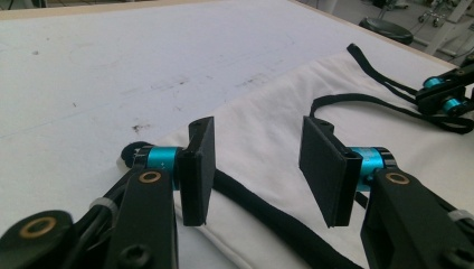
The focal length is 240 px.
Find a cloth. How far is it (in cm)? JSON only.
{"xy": [258, 120], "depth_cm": 22.3}
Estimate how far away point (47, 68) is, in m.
0.226
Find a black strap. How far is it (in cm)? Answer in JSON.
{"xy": [309, 244], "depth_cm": 14.1}
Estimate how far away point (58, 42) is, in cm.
26.5
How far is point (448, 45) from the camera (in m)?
2.630
